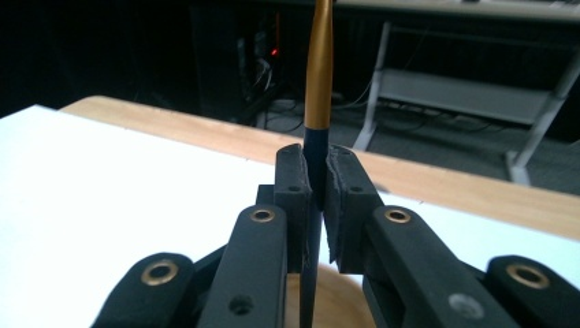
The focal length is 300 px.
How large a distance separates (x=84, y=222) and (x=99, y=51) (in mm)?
1222

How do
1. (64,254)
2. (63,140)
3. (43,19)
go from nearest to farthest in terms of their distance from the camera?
(64,254), (63,140), (43,19)

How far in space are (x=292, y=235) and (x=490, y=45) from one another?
154.1 cm

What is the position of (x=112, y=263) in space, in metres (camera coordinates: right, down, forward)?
(-0.150, 0.085, 0.250)

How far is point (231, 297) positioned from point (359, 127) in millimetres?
1770

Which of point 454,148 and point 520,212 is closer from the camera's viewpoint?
point 520,212

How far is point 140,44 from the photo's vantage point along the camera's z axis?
1313mm

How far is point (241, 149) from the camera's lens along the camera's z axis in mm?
416

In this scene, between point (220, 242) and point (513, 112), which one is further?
point (513, 112)

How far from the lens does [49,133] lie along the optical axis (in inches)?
16.53

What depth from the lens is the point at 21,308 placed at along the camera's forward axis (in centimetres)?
22.0

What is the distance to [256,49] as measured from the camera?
5.780 feet

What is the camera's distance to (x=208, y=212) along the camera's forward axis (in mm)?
296

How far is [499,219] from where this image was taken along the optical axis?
0.309 metres

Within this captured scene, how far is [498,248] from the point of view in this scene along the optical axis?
0.256m

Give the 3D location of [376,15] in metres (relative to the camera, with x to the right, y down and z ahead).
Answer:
(0.257, -0.435, 0.871)

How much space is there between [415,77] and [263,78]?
85.9cm
